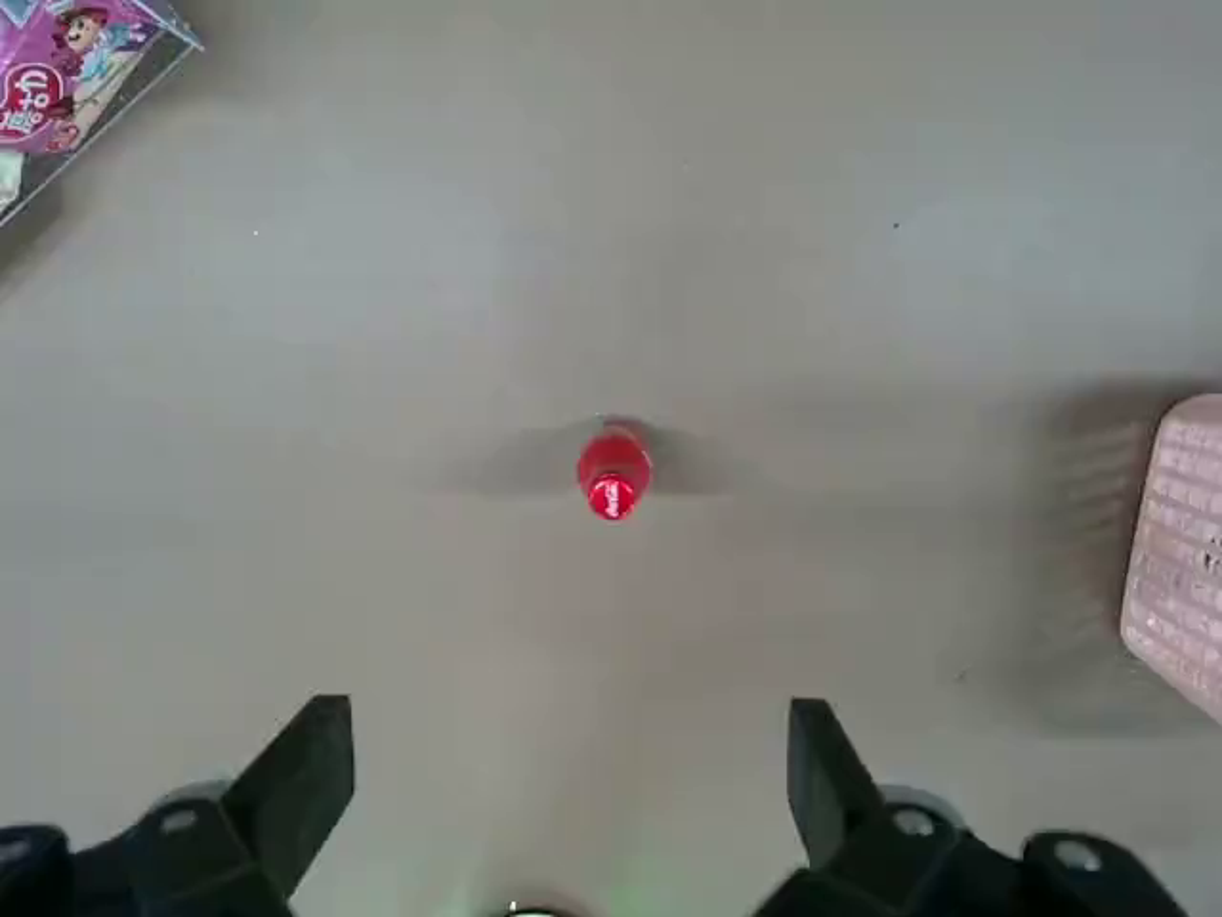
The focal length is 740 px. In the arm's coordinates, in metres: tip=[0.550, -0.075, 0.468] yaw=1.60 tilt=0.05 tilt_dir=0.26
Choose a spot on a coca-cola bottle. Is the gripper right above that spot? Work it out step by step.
Coca-cola bottle: at (611, 472)
Going straight down, the gripper lands at: (605, 451)
Error right in the image ≈ 0.005 m
Error up in the image ≈ -0.007 m
Image right, in the arm's axes = (cos(yaw), sin(yaw)) = (cos(1.60), sin(1.60)) = (-0.029, 1.000)
Image up, in the arm's axes = (-sin(yaw), cos(yaw)) = (-1.000, -0.029)
Move = error right × image right + error up × image up = 0.005 × (-0.029, 1.000) + (-0.007) × (-1.000, -0.029) = (0.007, 0.005) m
Target = tip + move = (0.550, -0.075) + (0.007, 0.005) = (0.557, -0.070) m
Distance to move = √(0.007² + 0.005²) = 0.009 m
Lined up (within 0.02 m)? 0.009 < 0.02, so yes
